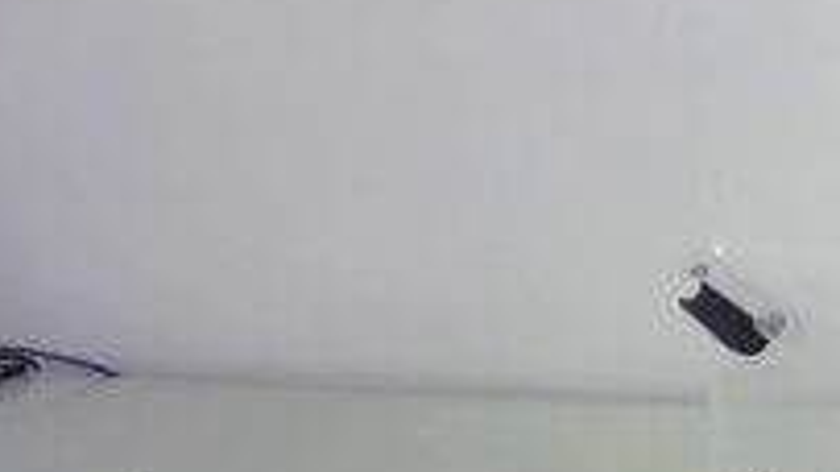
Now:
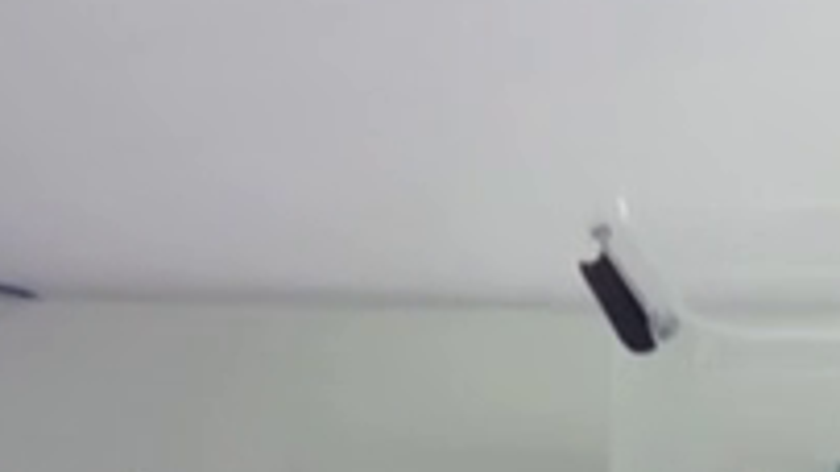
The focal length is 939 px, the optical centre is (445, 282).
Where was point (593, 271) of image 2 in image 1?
[695, 303]
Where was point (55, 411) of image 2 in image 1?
[134, 469]
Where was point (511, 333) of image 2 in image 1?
[607, 421]
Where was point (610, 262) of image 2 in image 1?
[712, 291]
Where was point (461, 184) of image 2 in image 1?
[549, 274]
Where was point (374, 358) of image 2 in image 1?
[461, 437]
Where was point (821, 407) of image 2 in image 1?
out of view
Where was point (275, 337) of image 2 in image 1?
[360, 417]
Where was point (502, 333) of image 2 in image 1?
[589, 421]
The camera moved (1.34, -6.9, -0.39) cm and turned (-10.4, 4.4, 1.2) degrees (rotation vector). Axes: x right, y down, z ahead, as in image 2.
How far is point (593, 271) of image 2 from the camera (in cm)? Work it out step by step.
Match in image 1: (695, 303)
Lens distortion: small
With the camera's turn undone = (695, 303) rotated by (10.4, -4.4, -1.2) degrees = (620, 128)
Parallax in y = 128 − 271 = -143 px
Pixels from centre = 128 − 282 = -154 px
Depth = (focal length × move down − pixels from centre × move ahead) / parallax = (939 × (-6.9) − (-154) × (-0.39)) / (-143) = (-6479.1 − 60.06) / (-143) = -6539.16 / (-143) = 45.7 cm
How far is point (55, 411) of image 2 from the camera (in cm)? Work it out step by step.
Match in image 1: (134, 469)
Lens distortion: too large to triangulate
Estimated depth ≈ 61.9 cm
